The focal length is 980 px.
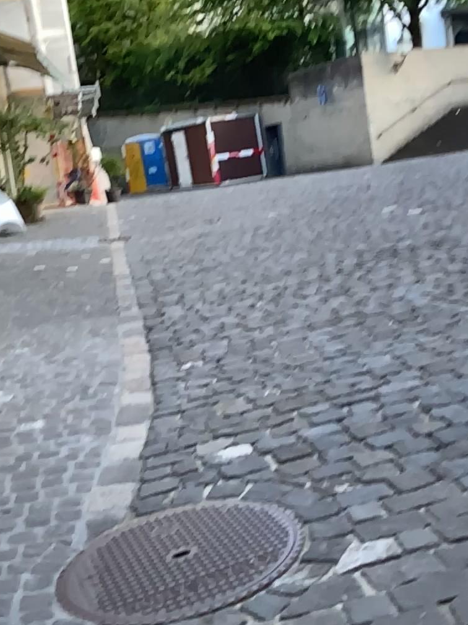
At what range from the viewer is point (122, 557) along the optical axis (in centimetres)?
292

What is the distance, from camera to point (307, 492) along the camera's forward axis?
3127mm

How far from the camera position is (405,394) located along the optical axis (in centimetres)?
382

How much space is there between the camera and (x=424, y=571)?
2.49 m

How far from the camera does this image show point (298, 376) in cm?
431

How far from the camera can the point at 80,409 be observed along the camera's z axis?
4397 mm

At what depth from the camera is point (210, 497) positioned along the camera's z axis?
10.7ft
